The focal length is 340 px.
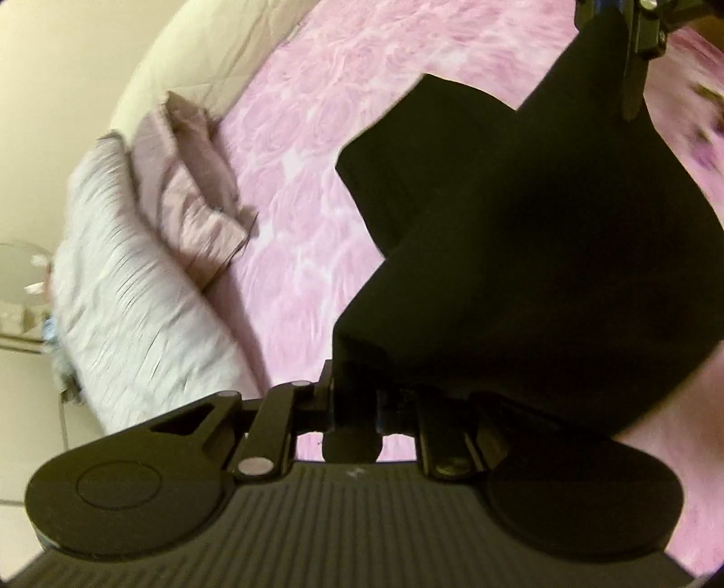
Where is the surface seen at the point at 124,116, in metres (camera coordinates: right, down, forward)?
(-0.600, -0.457, 0.597)

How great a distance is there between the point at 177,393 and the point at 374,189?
15.10 inches

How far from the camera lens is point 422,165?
322 mm

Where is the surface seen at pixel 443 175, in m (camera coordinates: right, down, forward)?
(0.079, -0.120, 0.308)

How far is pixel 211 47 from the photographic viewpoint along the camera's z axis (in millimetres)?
547

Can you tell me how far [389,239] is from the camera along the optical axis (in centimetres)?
34.2

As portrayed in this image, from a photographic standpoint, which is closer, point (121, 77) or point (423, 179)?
point (423, 179)

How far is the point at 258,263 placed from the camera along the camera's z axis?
521mm

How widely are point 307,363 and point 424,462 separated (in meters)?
0.375

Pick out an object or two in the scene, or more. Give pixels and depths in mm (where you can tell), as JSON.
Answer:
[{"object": "pale grey duvet", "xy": [131, 312], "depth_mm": 415}, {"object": "pink bedspread", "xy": [299, 190], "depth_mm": 478}, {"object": "mauve pillow", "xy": [195, 190], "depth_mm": 499}, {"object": "black garment", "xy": [521, 272]}]

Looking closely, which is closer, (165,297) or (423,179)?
(423,179)

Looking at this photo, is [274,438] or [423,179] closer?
[274,438]

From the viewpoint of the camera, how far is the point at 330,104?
0.457 m

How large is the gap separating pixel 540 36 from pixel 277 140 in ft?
1.467

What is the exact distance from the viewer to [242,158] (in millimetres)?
599

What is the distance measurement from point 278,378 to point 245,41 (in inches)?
28.31

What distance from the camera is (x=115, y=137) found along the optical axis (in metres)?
0.516

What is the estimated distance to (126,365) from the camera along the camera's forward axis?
1.478ft
